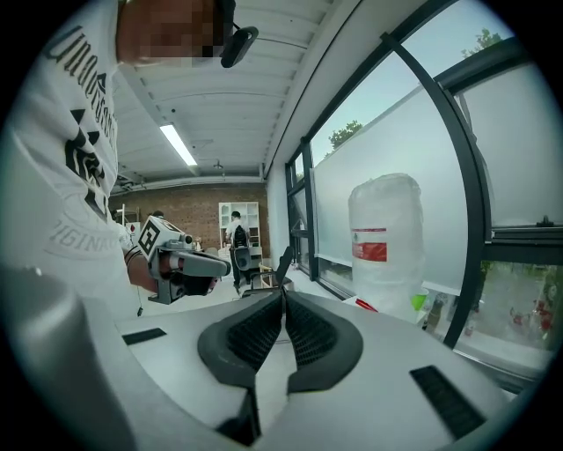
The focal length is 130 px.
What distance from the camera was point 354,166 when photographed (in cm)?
108.0

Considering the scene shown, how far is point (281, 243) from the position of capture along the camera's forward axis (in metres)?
2.756

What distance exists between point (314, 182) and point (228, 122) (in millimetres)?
1680

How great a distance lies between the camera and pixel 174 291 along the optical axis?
198mm

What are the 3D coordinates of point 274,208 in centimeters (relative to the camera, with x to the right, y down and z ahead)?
(-19.2, -39.0, 284.0)

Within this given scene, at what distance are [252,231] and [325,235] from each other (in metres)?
2.195

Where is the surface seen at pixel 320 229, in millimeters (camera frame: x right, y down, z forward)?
(507, 44, 1775)

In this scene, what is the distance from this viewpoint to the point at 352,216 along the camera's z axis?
45.5 centimetres

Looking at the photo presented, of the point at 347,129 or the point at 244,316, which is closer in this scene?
the point at 244,316

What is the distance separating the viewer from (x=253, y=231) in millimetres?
3399

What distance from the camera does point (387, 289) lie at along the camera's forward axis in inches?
12.13

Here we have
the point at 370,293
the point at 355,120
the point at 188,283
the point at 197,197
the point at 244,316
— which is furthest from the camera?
the point at 197,197

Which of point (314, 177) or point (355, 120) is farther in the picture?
point (314, 177)

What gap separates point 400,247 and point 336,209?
3.872ft

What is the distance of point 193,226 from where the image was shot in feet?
10.178

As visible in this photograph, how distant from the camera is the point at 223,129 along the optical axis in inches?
72.32

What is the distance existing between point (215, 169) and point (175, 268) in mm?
3735

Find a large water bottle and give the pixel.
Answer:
[385,237]
